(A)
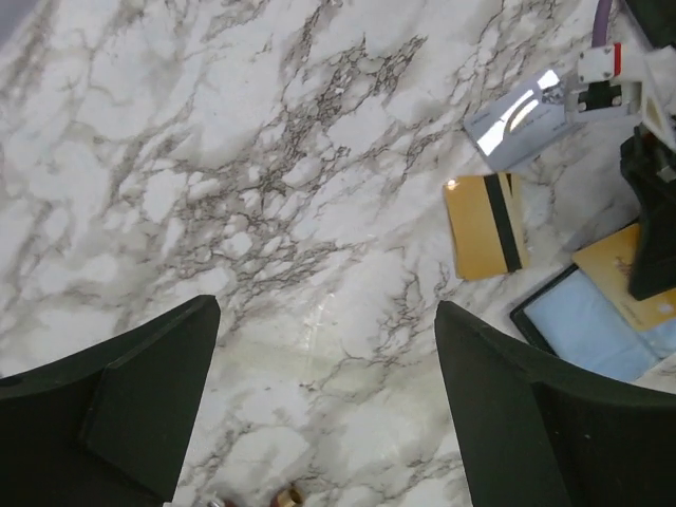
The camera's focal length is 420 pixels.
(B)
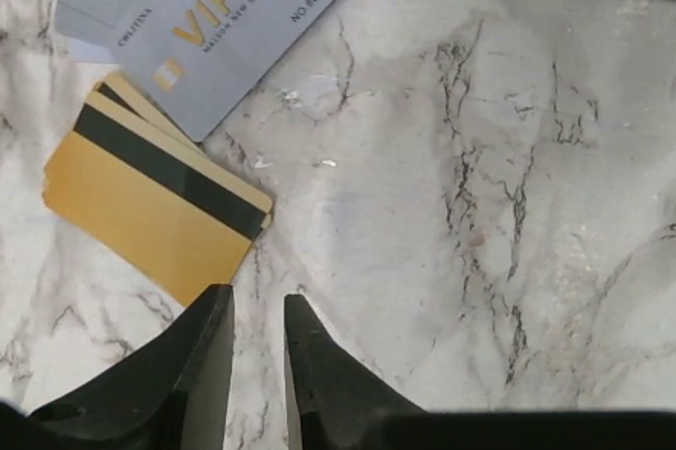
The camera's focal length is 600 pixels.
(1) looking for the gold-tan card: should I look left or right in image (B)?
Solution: Left
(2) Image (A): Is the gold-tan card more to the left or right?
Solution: Right
